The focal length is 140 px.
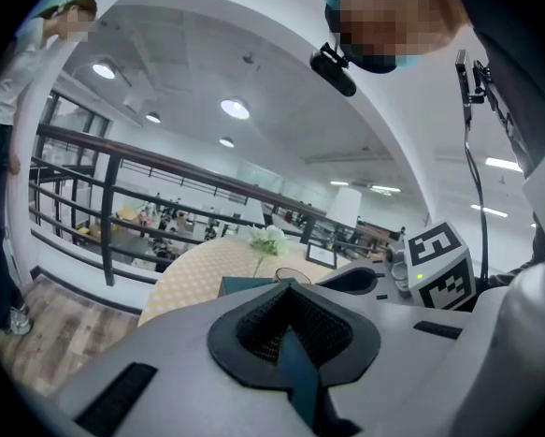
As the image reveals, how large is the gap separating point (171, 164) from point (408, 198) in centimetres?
601.2

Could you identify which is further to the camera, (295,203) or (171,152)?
(171,152)

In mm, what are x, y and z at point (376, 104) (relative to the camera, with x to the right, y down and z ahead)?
(966, -1088, 888)

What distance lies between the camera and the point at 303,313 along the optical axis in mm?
83

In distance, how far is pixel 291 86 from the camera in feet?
6.653

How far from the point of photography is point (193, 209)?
71.1 cm

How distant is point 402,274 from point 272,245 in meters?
0.412

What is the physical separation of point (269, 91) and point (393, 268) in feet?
11.505

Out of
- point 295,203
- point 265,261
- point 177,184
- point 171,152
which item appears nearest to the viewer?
point 265,261

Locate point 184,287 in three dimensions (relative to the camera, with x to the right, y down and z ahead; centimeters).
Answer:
(-16.4, 12.8, 22.7)

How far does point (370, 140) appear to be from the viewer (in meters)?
2.578

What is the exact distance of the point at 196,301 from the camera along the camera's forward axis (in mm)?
210

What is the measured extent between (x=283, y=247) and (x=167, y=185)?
5.272 metres

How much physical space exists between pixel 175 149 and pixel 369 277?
5.480m

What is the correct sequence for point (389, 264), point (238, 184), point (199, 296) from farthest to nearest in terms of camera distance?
1. point (238, 184)
2. point (199, 296)
3. point (389, 264)

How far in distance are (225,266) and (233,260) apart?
0.132ft

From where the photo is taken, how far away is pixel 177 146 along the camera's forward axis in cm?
385.1

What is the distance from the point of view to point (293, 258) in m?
0.547

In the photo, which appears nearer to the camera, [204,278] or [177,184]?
[204,278]

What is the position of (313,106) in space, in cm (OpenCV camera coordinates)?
(82.3, -235.4, 236.6)

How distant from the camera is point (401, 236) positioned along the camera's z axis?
7.830ft

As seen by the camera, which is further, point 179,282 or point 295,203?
point 295,203

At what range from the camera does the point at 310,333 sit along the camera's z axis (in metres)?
0.074
